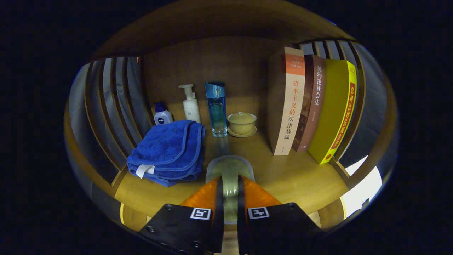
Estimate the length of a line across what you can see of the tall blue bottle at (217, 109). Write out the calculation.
Physical size ≈ 4.9 cm
Edges: (208, 110), (225, 109)
Size in the image = √((225 - 208)² + (110 - 109)²) = 17 px
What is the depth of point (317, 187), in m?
0.16
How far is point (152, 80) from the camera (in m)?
0.29
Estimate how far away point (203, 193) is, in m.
0.10
